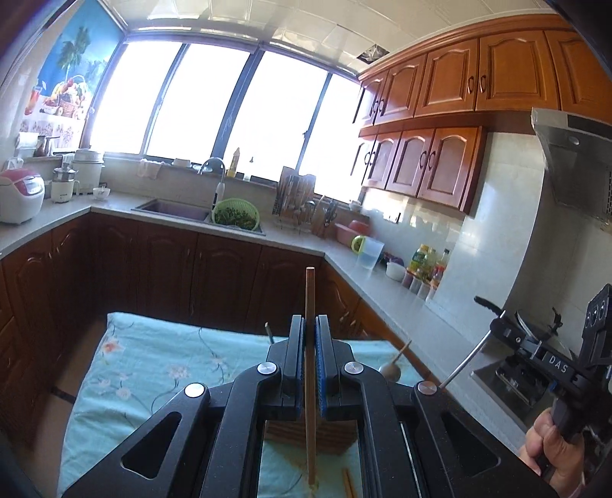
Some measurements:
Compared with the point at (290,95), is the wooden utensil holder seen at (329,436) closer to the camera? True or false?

true

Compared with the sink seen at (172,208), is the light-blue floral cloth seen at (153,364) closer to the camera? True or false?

true

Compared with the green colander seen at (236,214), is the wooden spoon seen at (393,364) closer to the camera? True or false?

true

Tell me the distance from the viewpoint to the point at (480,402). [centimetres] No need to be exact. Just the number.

40

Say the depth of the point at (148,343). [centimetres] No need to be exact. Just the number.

38

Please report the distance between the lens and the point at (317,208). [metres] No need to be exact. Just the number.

1.65

